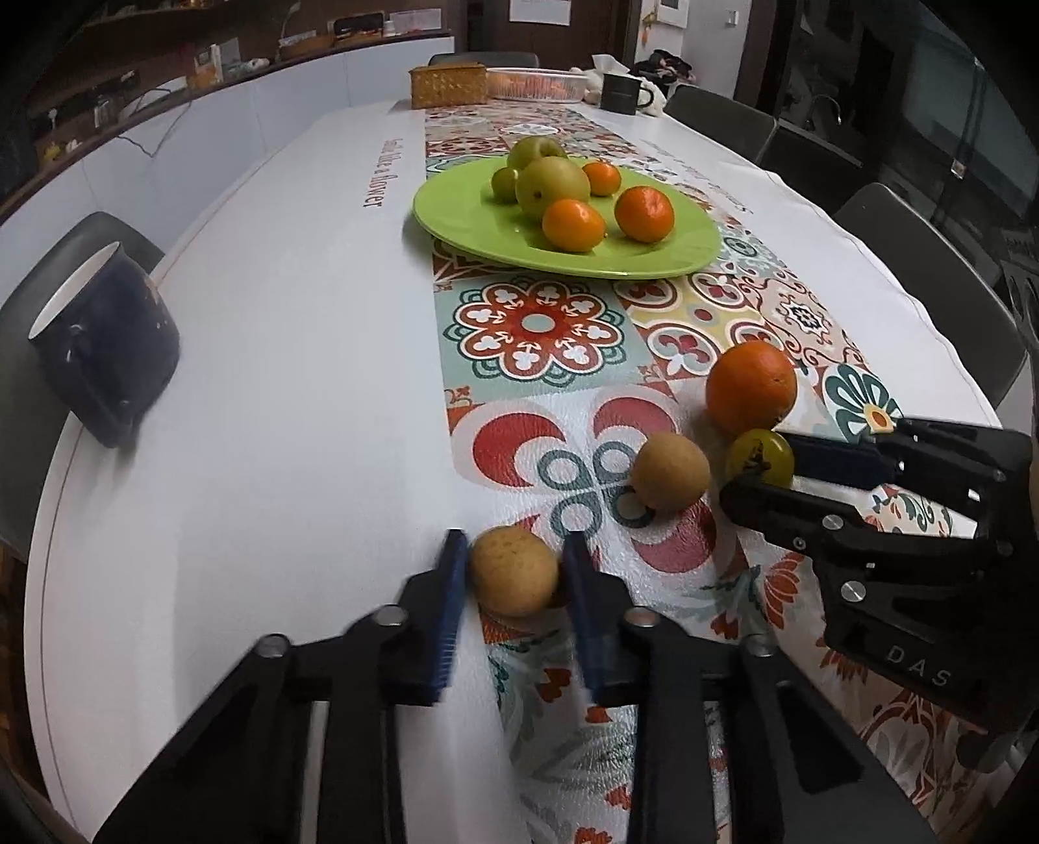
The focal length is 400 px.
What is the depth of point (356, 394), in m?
0.164
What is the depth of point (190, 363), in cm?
17.5
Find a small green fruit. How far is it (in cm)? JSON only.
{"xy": [760, 456], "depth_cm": 12.2}
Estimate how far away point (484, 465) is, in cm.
14.6
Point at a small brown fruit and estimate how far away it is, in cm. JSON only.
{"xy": [513, 580], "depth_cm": 10.2}
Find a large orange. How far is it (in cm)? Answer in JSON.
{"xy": [751, 388], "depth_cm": 13.1}
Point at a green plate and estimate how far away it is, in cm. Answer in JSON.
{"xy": [468, 218], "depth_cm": 23.6}
